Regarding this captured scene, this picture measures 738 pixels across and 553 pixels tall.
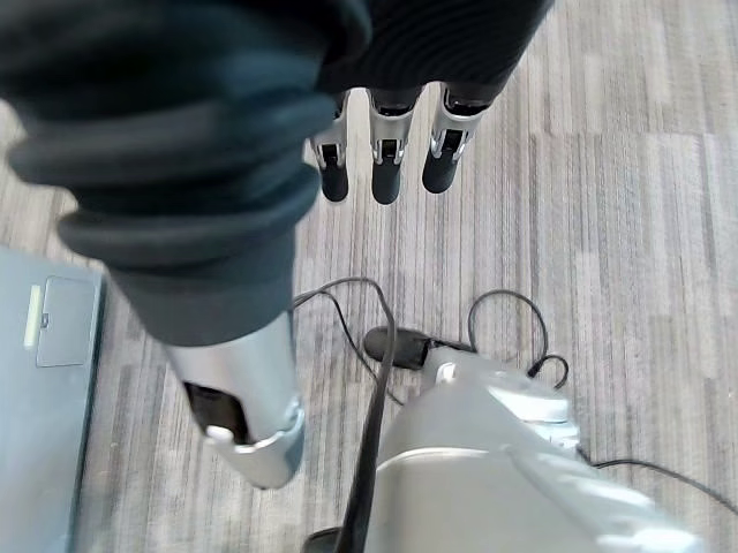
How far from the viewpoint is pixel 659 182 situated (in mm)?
680

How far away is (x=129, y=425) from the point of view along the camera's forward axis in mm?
657

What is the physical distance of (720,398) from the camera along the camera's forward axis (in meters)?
0.625

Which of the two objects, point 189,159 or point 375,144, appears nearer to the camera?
point 189,159

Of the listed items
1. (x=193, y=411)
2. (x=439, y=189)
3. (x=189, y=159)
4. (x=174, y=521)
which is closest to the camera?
(x=189, y=159)

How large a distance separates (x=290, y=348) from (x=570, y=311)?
0.696 meters

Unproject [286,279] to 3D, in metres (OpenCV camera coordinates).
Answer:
(-0.013, -0.003, 0.073)

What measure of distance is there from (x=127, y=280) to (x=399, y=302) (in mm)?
625

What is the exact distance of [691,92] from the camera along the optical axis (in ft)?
2.294

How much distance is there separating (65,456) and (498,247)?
832 mm

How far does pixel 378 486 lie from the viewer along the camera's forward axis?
0.157 meters

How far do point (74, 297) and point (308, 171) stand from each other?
0.703 metres

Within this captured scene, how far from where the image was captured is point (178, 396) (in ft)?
2.171

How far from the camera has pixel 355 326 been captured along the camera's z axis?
0.667m

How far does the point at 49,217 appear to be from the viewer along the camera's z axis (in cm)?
72.3

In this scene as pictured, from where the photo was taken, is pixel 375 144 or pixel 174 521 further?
pixel 174 521

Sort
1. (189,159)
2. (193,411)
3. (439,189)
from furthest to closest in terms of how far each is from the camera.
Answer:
(439,189)
(193,411)
(189,159)

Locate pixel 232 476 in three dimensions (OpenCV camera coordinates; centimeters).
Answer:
(-21.0, 32.3, 64.1)

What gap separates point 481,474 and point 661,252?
2.429 feet

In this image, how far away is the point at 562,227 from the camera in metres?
0.676

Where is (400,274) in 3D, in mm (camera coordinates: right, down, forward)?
(92, -35, 678)

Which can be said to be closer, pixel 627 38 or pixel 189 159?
pixel 189 159

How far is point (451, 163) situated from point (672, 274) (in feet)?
2.416
